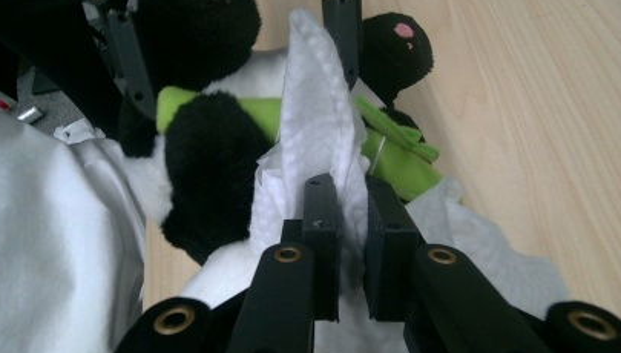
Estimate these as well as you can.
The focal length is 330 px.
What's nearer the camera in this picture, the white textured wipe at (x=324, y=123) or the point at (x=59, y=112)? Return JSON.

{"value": "white textured wipe at (x=324, y=123)"}

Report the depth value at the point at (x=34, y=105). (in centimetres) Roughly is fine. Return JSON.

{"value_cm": 116}

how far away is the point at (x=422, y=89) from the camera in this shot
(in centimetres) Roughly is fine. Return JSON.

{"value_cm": 25}

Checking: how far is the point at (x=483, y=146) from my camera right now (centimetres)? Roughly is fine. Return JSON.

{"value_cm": 23}

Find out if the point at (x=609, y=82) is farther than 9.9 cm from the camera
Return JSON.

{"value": true}

